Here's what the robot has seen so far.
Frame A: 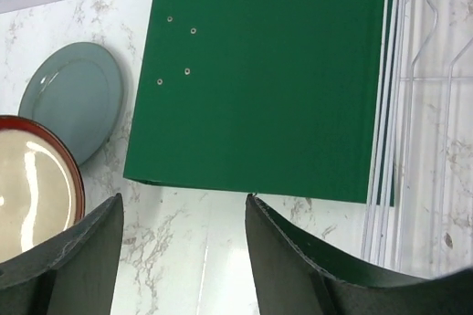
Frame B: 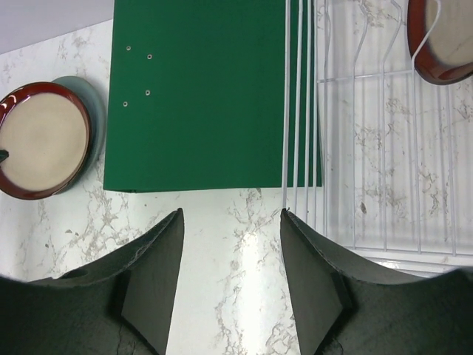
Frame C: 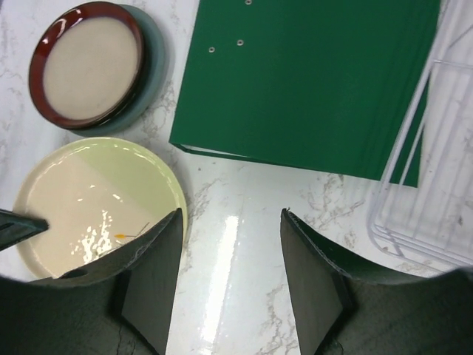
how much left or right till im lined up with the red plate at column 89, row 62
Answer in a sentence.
The TCP must translate sideways to align with the red plate at column 89, row 62, by 22.2 cm to the left.
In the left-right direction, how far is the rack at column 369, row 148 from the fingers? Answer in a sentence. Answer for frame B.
To line the gripper up with the rack at column 369, row 148, it needs to move 16.0 cm to the right.
